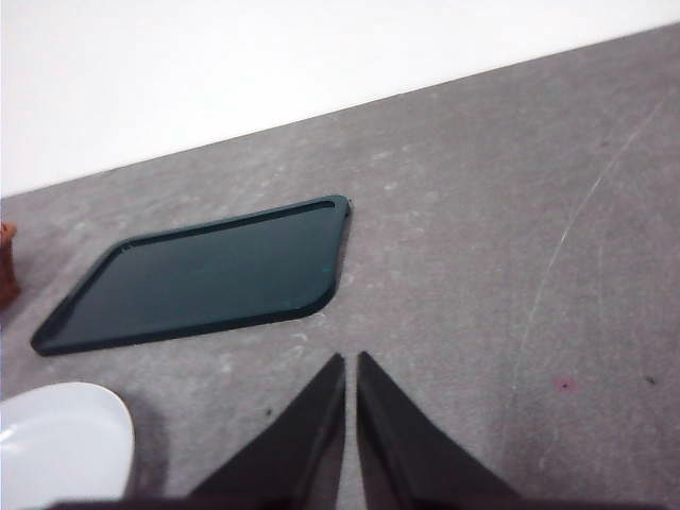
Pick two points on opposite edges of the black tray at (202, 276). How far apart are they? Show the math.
Actual size: about 27.1 cm
Edge pixels: (50, 313), (343, 250)
Size in the image = sqrt((343 - 50)^2 + (313 - 250)^2) = 300 px
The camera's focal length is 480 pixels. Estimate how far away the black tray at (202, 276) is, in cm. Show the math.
Depth = focal length * actual size / size in the image = 480 * 27.1 / 300 = 43.4 cm
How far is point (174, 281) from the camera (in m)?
0.423
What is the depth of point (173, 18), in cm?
64.9
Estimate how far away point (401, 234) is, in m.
0.388
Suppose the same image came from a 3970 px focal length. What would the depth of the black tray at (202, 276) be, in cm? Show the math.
Depth = focal length * actual size / size in the image = 3970 * 27.1 / 300 = 358.6 cm
